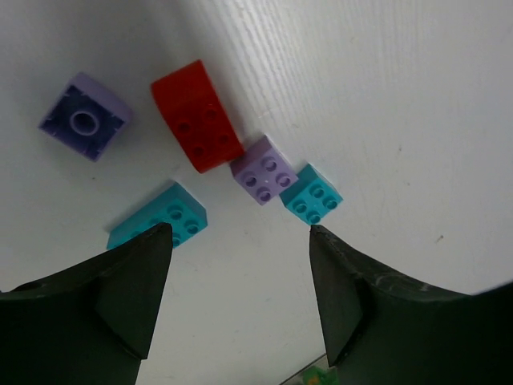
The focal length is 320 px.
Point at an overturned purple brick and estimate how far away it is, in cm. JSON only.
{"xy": [84, 116], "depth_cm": 16.1}
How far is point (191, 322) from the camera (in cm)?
30.2
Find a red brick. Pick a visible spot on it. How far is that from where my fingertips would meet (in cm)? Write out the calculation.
Where the fingertips would meet: pixel (239, 231), depth: about 14.9 cm
Red brick: pixel (196, 116), depth: about 17.2 cm
Forward = object depth - fingertip depth = 17.2 - 14.9 = 2.3 cm
Right of the fingertips: about -2.4 cm
Down from the fingertips: about -6.0 cm
Straight-line distance = sqrt(forward^2 + right^2 + down^2) = sqrt(2.3^2 + (-2.4)^2 + (-6.0)^2) = 6.9 cm
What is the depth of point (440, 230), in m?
0.30
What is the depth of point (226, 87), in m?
0.19
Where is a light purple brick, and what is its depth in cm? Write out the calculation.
Pixel: (264, 170)
Edges: (246, 152), (280, 193)
Size in pixels = sqrt((280 - 246)^2 + (193 - 152)^2) = 53 px
Actual size: about 3.5 cm
Distance from the camera = focal length * actual size / size in pixels = 320 * 3.5 / 53 = 21.1 cm
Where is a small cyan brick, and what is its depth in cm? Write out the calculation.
Pixel: (311, 193)
Edges: (293, 213), (326, 180)
Size in pixels = sqrt((326 - 293)^2 + (213 - 180)^2) = 47 px
Actual size: about 3.3 cm
Distance from the camera = focal length * actual size / size in pixels = 320 * 3.3 / 47 = 22.5 cm
